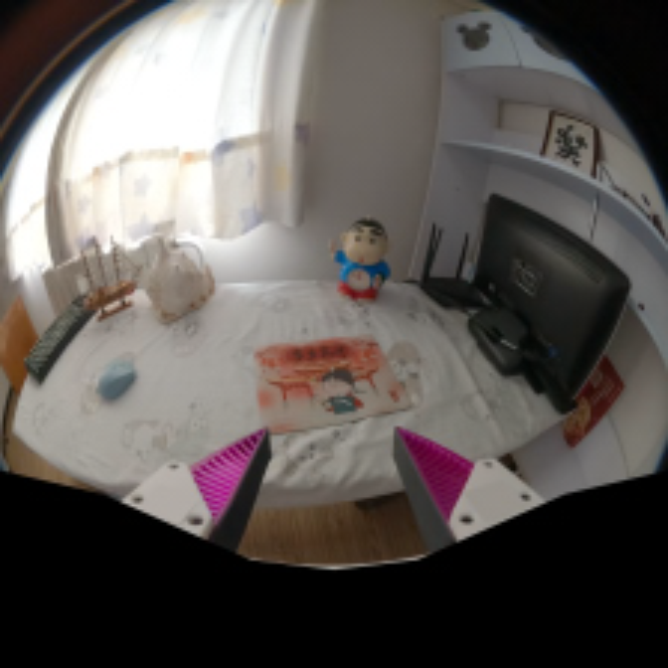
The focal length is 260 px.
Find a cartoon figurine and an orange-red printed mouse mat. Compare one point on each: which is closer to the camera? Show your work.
Cartoon figurine: at (362, 260), depth ≈ 62.2 cm
Orange-red printed mouse mat: at (323, 371), depth ≈ 49.3 cm
Compare the depths: 49.3 < 62.2
Closer to the camera: orange-red printed mouse mat
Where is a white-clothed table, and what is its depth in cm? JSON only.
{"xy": [448, 404], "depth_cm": 45.6}
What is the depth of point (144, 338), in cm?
48.4
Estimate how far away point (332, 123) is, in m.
0.640
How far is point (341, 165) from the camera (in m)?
0.740
